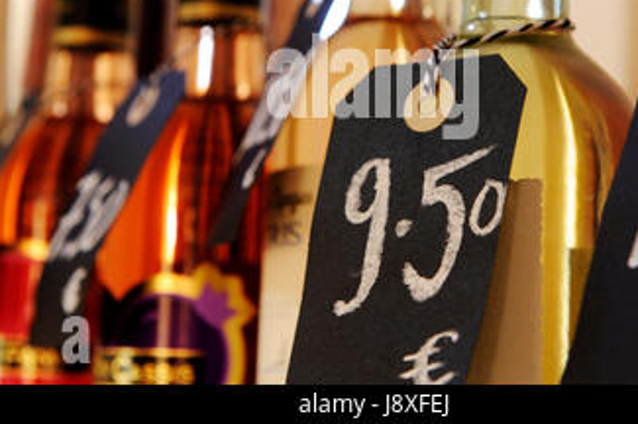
Between the bottle label @ 283,265 and the liquor bottle @ 193,159, what's closest to the camera?
=> The bottle label.
Find how much deeper the spot at 360,18 is than the black price tag @ 407,226 in this image. (in cm)
=> 17.3 cm.
Find the depth of the spot at 401,301. (in cm)
=> 46.2 cm.
Is the spot at 228,61 nearer to the camera than the spot at 609,334, or the other way round?
=> The spot at 609,334.
What's the straight distance from the liquor bottle @ 193,159 over to the black price tag @ 407,226? (in cm)
=> 23.5 cm.
Say how far the spot at 609,334 is from the bottle label @ 283,265. (in cm)
=> 18.3 cm.
